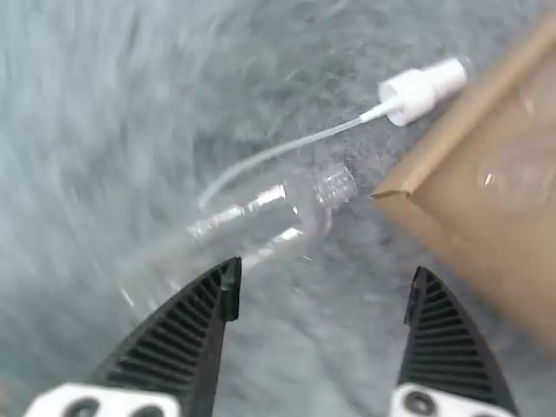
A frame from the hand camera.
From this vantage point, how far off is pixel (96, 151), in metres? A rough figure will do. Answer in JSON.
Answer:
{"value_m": 0.20}
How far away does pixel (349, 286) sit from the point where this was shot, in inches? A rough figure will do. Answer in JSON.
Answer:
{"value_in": 8}
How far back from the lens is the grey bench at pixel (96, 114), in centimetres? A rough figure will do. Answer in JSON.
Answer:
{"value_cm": 20}
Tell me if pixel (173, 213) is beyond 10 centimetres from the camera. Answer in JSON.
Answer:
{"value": true}
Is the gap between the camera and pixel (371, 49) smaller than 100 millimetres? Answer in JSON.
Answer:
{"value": false}
